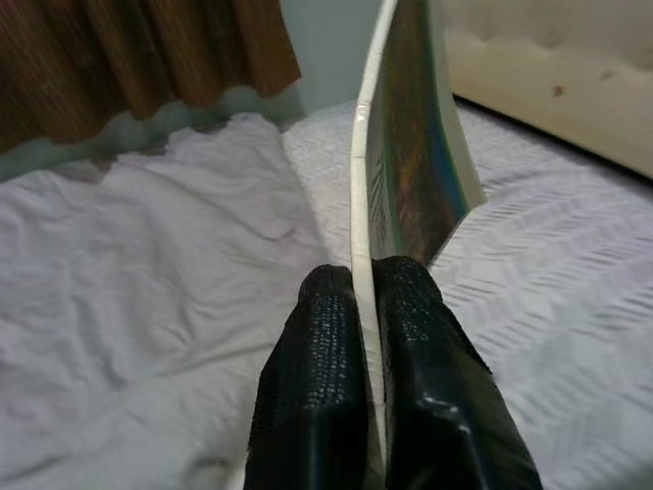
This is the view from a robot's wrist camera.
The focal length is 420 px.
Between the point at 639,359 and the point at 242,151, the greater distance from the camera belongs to the point at 242,151.
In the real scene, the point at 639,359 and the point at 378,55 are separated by 43 cm, point to point.
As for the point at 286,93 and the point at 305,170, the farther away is the point at 286,93.
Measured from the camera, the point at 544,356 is 41 cm away.
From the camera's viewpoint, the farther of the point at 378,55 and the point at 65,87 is the point at 65,87.
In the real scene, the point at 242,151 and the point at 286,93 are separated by 26 cm, point to point.
